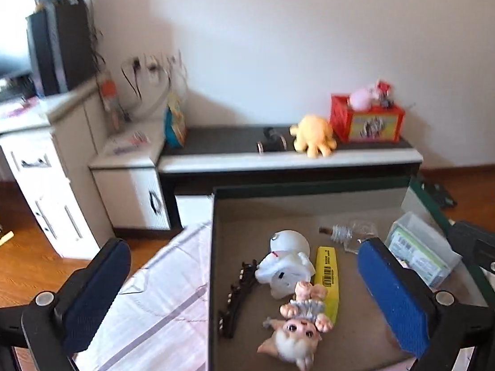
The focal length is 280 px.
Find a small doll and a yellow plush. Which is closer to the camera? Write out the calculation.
Small doll: at (297, 331), depth ≈ 19.1 cm
Yellow plush: at (314, 134), depth ≈ 110.0 cm
Depths: 19.1 < 110.0
Closer: small doll
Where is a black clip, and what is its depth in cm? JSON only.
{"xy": [235, 295], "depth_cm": 24.9}
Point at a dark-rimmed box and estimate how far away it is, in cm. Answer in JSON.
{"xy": [306, 186], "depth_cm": 33.7}
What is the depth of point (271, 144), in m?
1.13
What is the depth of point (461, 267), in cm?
21.8
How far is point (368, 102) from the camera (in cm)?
116.8
